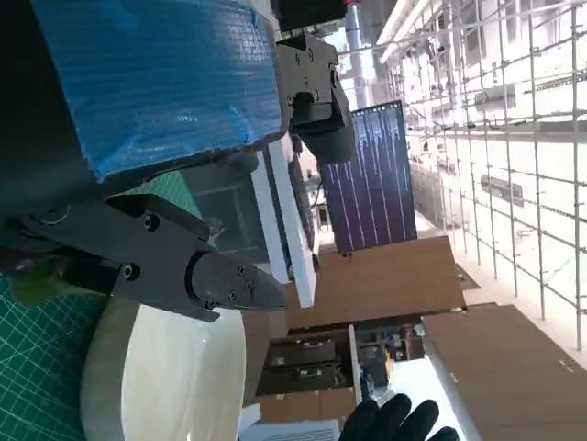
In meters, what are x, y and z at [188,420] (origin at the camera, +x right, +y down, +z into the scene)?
(-0.115, 0.218, 0.394)

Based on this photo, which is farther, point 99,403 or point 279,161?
point 279,161

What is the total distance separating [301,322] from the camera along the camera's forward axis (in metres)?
3.794

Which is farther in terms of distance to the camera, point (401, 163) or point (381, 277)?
point (381, 277)

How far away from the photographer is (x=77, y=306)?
0.893 feet

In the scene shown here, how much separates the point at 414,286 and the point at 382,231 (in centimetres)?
268.3

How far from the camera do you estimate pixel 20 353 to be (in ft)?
0.720

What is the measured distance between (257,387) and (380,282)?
1.980m

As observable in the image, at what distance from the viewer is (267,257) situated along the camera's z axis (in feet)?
5.453

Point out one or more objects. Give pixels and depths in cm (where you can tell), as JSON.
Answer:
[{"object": "blue tape", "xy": [155, 78]}, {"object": "pale plate", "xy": [173, 377], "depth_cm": 38.7}]

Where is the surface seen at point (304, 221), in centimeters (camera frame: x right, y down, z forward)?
(5.5, -0.4, 156.5)

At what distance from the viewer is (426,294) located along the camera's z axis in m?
3.834

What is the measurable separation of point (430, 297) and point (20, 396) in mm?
3996

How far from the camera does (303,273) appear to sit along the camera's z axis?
1.421m

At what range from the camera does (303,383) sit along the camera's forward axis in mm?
2580

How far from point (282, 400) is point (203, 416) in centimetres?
223.3

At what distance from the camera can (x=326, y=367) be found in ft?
8.804
